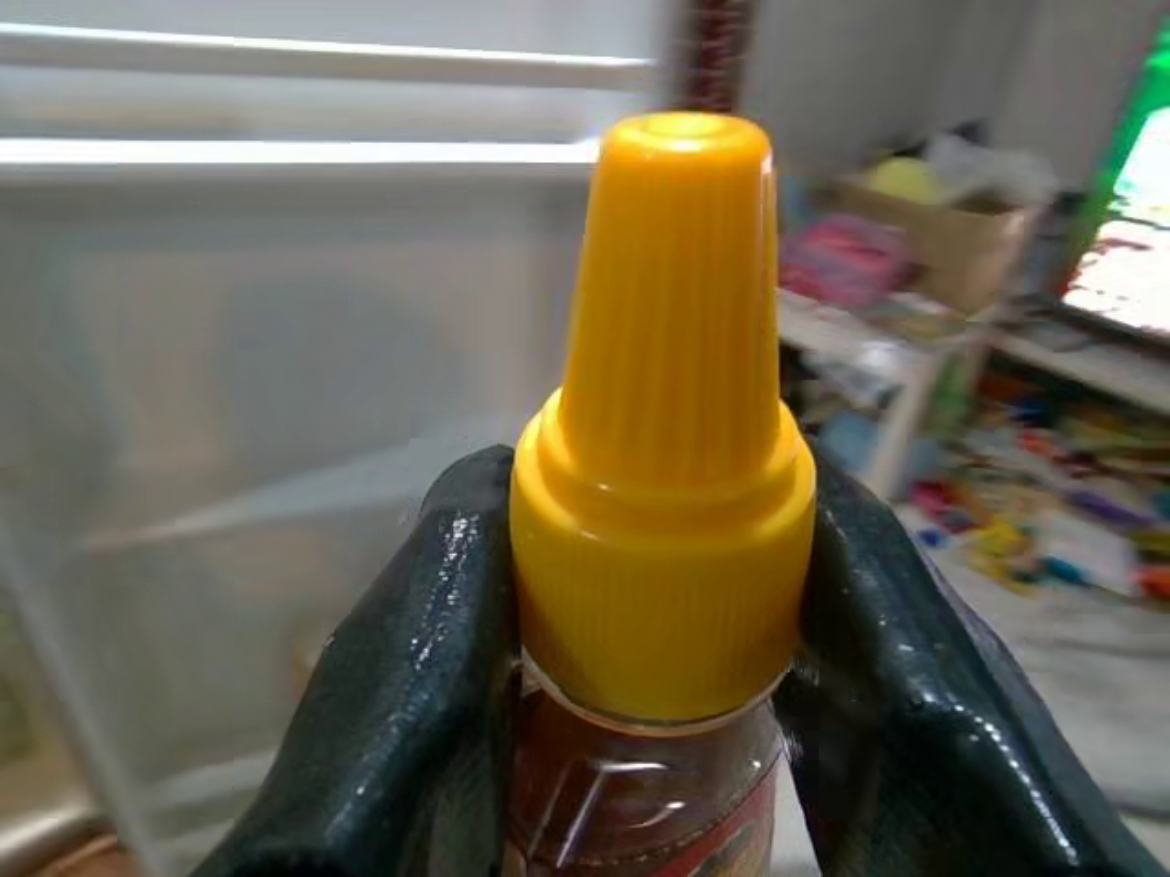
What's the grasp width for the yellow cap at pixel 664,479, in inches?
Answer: 0.9 in
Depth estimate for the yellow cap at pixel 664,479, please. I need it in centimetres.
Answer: 6.0 cm
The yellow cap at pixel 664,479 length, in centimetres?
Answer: 5.7 cm
